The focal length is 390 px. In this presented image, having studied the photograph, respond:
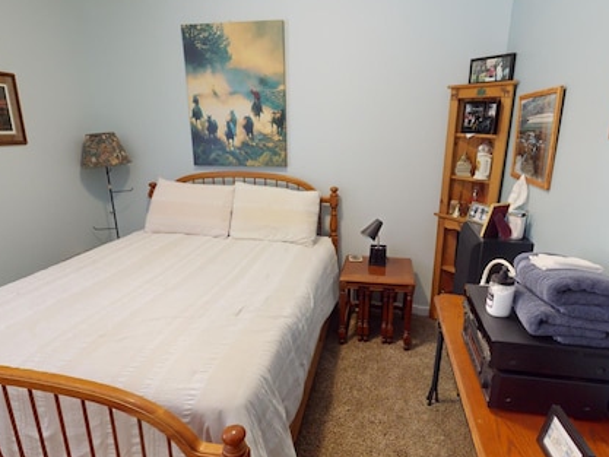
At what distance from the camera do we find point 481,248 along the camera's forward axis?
6.04 feet

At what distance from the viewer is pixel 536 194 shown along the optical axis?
1817 millimetres

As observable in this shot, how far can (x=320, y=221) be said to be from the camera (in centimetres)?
310

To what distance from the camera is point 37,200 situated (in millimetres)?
2915

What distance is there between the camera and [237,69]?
295 cm

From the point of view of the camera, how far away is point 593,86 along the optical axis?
1.36 metres

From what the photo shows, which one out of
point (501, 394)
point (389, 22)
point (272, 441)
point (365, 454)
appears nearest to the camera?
point (501, 394)

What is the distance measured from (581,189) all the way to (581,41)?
587 millimetres

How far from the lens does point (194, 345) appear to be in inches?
54.6

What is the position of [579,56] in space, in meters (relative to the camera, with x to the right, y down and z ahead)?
(1.07, -0.67, 1.49)

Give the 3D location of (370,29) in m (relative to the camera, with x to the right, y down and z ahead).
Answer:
(0.46, -1.37, 2.71)

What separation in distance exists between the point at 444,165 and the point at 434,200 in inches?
10.9

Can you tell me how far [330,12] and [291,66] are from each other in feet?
1.46

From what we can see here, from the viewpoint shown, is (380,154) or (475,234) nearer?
(475,234)

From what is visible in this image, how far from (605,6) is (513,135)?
101 centimetres

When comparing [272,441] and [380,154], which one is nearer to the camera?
[272,441]

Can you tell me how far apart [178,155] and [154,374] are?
7.79 feet

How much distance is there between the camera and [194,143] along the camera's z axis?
318 centimetres

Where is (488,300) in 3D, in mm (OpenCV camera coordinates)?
(574, 224, 1170)

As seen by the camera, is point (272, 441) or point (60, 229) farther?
point (60, 229)

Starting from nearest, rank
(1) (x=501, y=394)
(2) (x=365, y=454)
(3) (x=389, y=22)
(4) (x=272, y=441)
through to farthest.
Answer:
(1) (x=501, y=394), (4) (x=272, y=441), (2) (x=365, y=454), (3) (x=389, y=22)

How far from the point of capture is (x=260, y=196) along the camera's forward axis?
288cm

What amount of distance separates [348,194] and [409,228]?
21.2 inches
